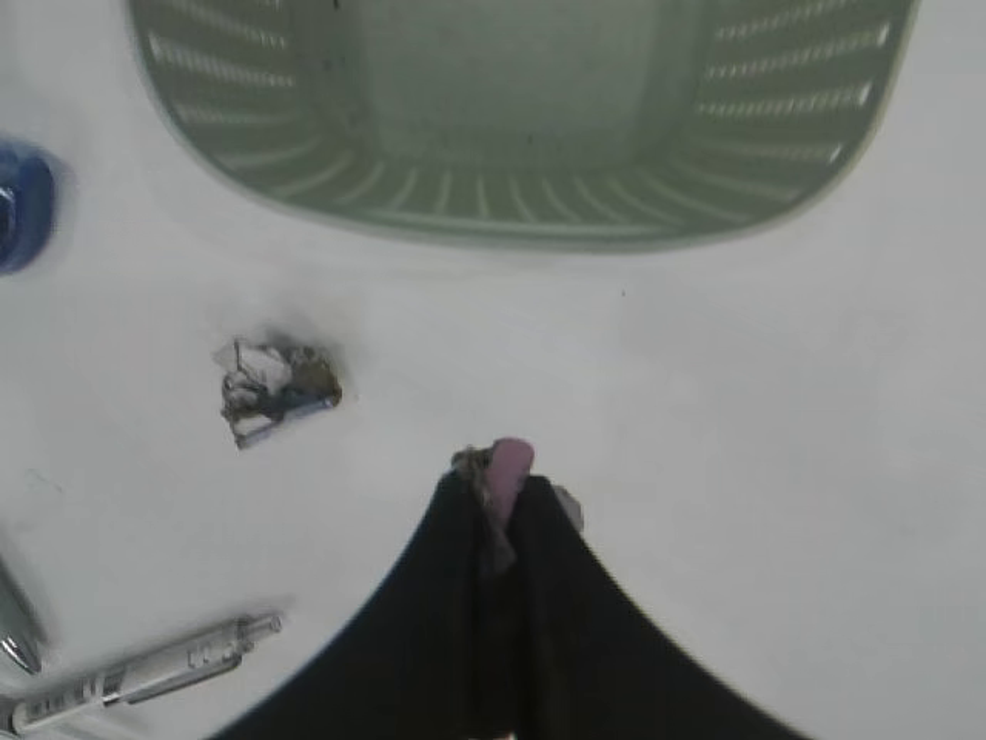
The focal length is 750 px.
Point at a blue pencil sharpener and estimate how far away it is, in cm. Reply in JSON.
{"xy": [23, 205], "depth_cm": 22.0}
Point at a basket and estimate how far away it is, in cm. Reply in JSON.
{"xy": [524, 224], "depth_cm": 24.2}
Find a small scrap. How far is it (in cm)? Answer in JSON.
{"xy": [509, 460], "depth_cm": 11.8}
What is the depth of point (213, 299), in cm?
24.2
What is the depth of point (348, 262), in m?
0.24
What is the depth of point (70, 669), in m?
0.26
